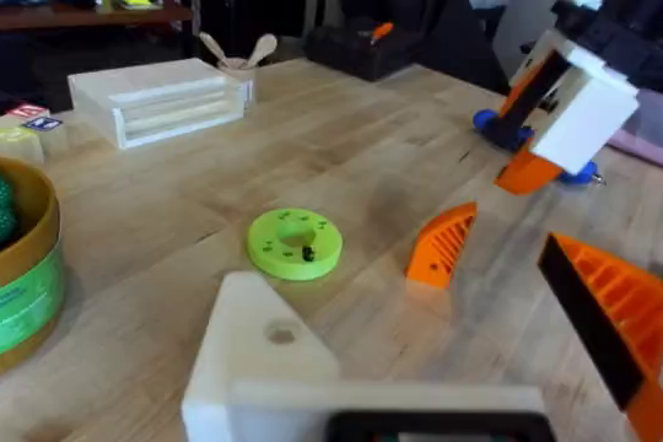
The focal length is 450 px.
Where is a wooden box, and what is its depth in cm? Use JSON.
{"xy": [146, 103], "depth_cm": 53.7}
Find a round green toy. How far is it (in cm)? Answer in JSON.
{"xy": [296, 241], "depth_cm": 43.3}
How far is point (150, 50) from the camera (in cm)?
283.4
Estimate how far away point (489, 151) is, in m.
0.688
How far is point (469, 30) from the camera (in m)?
1.758
